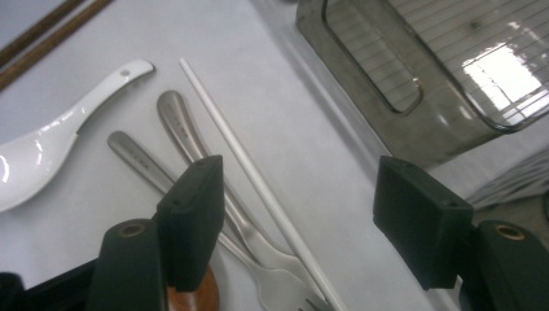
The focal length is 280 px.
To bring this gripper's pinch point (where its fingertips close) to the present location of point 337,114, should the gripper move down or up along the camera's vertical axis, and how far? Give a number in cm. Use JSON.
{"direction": "up", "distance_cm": 3.5}

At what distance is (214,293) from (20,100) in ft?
0.61

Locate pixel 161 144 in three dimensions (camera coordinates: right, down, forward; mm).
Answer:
(-75, -7, 186)

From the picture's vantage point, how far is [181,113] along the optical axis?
7.48 inches

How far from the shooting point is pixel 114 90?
0.18 m

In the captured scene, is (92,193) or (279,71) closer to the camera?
(92,193)

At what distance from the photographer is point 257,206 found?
17.5cm

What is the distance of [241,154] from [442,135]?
0.378 ft

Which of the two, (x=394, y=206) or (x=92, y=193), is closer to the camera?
(x=394, y=206)

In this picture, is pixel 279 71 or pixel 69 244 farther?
pixel 279 71

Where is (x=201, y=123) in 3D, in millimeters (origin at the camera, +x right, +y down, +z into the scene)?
(-50, -22, 191)

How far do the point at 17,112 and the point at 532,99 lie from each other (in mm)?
367

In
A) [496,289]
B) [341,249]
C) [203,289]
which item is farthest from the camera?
[341,249]

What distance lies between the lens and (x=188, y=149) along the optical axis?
18.3 centimetres

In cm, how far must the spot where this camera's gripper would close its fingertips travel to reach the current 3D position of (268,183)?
7.0

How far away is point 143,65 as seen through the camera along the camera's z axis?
19.8 centimetres

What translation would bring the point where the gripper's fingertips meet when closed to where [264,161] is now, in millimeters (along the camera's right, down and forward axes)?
(-15, -3, 73)

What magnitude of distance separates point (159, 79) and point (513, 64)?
0.883ft

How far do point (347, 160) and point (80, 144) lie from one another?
6.93 inches

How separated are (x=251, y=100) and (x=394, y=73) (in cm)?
10.8

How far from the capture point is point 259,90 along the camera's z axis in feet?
0.66

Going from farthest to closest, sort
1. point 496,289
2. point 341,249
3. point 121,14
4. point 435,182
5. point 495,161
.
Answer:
point 121,14
point 495,161
point 341,249
point 435,182
point 496,289

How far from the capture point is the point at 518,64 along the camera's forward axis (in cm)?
21.8

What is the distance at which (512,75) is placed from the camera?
8.42 inches

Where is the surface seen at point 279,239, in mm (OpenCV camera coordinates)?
(3, 50, 170)

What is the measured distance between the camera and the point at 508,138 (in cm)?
19.8

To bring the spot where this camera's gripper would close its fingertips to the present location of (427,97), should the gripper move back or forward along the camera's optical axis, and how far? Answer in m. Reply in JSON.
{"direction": "forward", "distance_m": 0.023}
